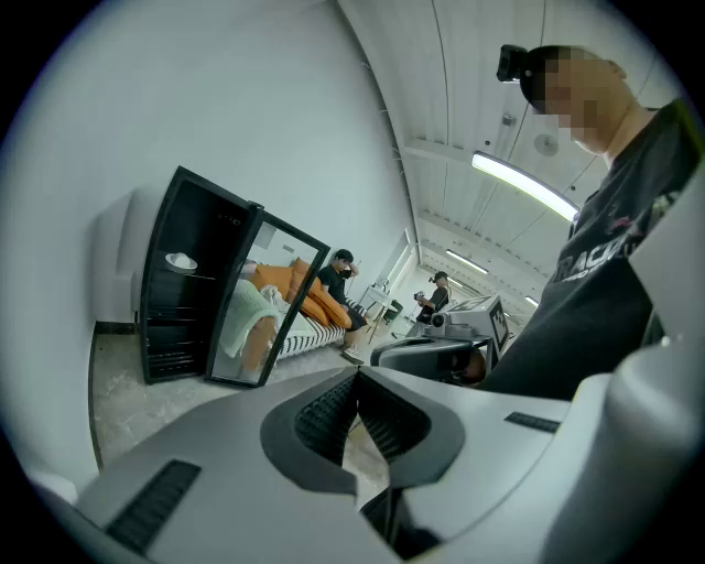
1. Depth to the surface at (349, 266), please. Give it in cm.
217.2 cm
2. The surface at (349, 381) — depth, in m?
0.096 m
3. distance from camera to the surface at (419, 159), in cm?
212.3 cm
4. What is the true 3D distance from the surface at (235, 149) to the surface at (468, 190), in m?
2.955 m
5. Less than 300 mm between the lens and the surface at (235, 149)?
No
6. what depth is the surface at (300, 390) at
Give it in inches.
2.8 in
